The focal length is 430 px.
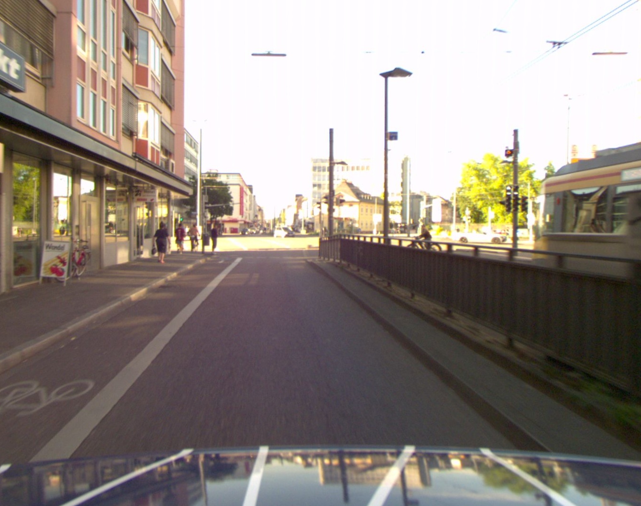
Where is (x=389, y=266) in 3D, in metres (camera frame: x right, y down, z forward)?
(1.19, 0.23, 8.35)

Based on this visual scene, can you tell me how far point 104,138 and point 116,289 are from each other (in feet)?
15.3

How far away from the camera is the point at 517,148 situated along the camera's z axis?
23.6 m

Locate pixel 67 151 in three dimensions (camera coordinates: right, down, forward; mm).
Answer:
(-5645, -2252, 8754)

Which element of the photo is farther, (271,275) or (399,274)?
(271,275)

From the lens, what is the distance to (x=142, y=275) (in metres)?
12.9

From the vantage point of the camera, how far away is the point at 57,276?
9395 millimetres

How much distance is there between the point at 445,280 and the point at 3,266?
27.4 feet

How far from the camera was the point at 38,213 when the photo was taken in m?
9.32

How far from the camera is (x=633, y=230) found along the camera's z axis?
10.3 feet

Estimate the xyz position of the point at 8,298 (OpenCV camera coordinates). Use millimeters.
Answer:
(-6530, 962, 8205)

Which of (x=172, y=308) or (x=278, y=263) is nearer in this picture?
(x=172, y=308)

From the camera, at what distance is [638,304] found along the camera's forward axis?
291 centimetres

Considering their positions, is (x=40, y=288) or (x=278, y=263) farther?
(x=278, y=263)

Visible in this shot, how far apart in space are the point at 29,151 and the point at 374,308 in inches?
320

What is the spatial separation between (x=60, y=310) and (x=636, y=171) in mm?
12408

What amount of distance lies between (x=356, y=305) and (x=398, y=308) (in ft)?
3.97

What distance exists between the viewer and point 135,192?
16.0 m

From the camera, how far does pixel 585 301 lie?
353 centimetres

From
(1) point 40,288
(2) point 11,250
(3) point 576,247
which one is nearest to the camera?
(2) point 11,250

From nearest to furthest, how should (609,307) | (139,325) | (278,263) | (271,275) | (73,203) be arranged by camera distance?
(609,307) → (139,325) → (73,203) → (271,275) → (278,263)

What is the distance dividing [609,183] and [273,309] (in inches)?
336

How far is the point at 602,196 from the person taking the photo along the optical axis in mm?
13243
